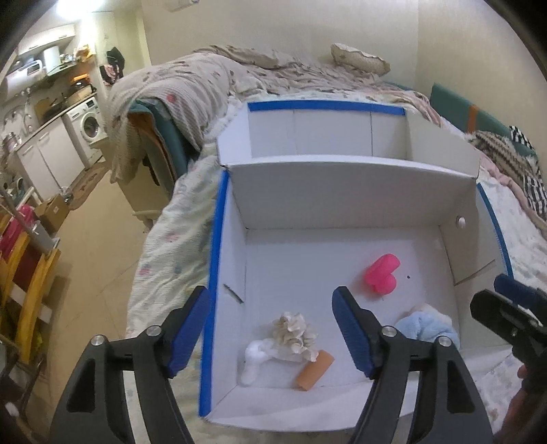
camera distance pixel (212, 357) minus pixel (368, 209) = -13 centimeters.
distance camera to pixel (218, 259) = 16 centimeters.
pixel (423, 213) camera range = 25 centimeters.
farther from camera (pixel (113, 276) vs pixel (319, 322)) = Pixel (113, 276).
